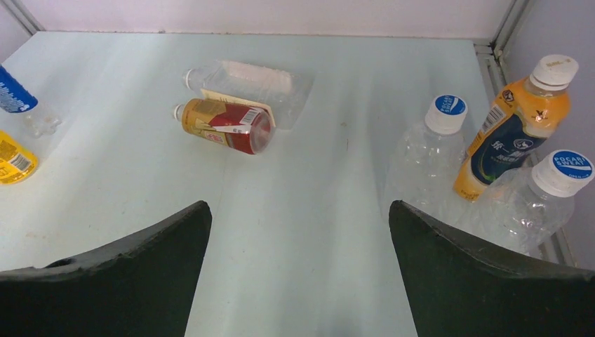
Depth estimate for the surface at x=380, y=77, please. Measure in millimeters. Depth: 596 mm.
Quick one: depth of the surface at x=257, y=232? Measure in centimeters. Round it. 43 cm or so.
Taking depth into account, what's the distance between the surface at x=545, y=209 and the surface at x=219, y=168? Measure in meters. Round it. ~0.42 m
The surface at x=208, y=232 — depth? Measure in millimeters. 146 mm or so.
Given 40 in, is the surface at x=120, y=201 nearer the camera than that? yes
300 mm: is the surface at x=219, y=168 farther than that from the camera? yes
